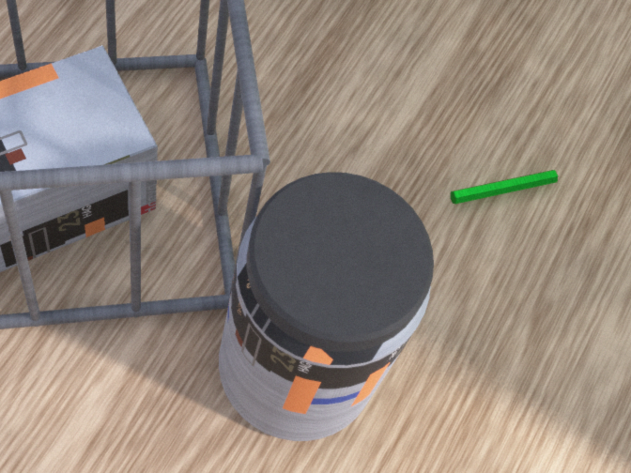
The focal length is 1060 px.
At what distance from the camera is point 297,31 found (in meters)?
0.64

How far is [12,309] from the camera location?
539 millimetres

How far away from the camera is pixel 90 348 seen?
21.11 inches

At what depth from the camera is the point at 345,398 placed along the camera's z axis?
1.535 feet

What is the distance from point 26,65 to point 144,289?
150 mm

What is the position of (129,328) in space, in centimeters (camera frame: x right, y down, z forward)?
(-9.6, 4.8, 54.4)

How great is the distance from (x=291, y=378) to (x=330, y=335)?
48 millimetres

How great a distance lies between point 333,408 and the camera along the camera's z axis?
1.574 ft

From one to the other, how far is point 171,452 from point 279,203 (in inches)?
6.36

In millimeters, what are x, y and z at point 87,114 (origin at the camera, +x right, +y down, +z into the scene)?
(-112, -60, 516)

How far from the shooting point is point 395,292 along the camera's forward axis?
41.8 centimetres

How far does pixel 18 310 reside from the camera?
1.770ft

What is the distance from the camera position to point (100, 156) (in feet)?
1.66

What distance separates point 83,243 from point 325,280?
19.4cm

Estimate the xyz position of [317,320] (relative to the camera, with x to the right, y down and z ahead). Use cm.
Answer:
(0.1, 3.2, 40.8)

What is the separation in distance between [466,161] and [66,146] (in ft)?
0.77

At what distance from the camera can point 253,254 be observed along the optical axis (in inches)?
16.38
